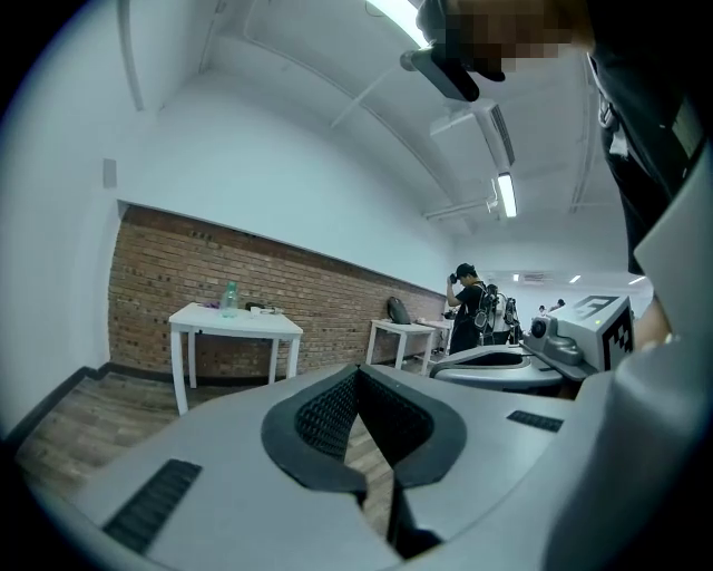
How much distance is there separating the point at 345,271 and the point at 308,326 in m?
0.780

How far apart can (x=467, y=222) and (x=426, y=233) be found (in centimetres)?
148.4

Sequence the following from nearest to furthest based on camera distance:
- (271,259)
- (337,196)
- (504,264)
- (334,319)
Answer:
(271,259)
(337,196)
(334,319)
(504,264)

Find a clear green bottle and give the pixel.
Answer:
[228,296]

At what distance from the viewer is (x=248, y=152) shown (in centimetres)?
113.7

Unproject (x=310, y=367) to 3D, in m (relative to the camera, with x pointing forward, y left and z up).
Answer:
(1.773, 0.516, -0.952)

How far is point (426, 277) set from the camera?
305.3cm

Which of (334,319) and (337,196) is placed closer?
(337,196)

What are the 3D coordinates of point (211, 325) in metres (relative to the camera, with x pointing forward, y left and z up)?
(0.752, 0.798, -0.228)

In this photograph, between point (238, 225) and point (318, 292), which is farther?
point (318, 292)

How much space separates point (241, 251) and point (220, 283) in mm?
336

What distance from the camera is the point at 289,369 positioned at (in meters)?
1.065

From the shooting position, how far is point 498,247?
3265 mm

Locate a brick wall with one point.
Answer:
[167,279]

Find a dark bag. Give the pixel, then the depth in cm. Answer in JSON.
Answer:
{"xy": [398, 310], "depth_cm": 239.2}

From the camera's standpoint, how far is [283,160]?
1.347m

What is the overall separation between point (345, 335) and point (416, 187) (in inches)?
107.30

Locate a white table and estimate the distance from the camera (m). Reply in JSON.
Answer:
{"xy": [234, 325], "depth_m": 0.858}

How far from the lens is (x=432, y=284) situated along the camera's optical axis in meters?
3.255

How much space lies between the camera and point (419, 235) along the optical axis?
2.851 metres

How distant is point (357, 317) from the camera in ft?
7.131
